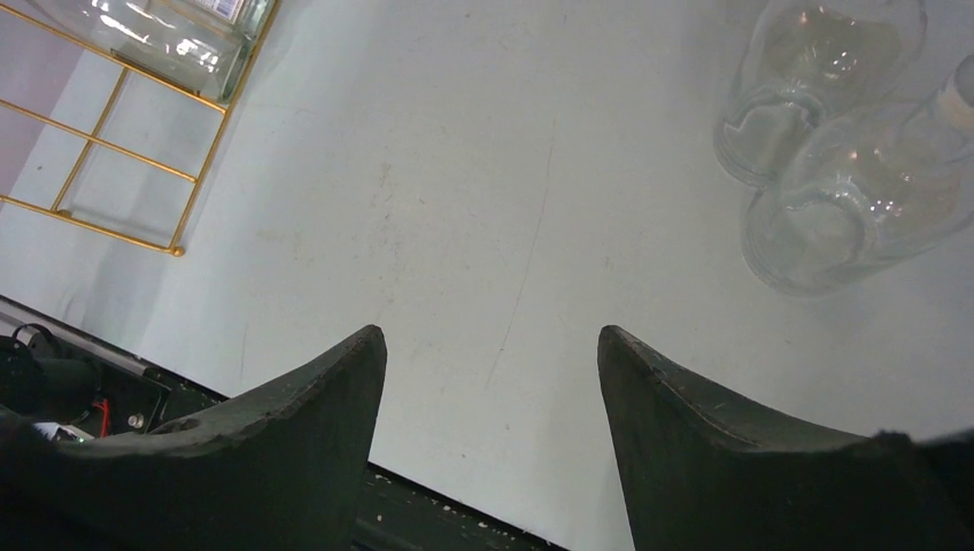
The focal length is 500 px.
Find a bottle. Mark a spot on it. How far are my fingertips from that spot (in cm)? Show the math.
Where the fingertips would meet: pixel (488, 336), depth ≈ 14.9 cm
Bottle: pixel (871, 198), depth ≈ 26.3 cm
Forward = object depth − fingertip depth = 26.3 − 14.9 = 11.4 cm
Right of the fingertips ≈ 20.5 cm
Down from the fingertips ≈ -6.0 cm
Distance = √(forward² + right² + down²) = √(11.4² + 20.5² + (-6.0)²) = 24.2 cm
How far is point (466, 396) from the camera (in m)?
0.431
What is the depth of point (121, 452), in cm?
4.8
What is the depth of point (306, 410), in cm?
8.9
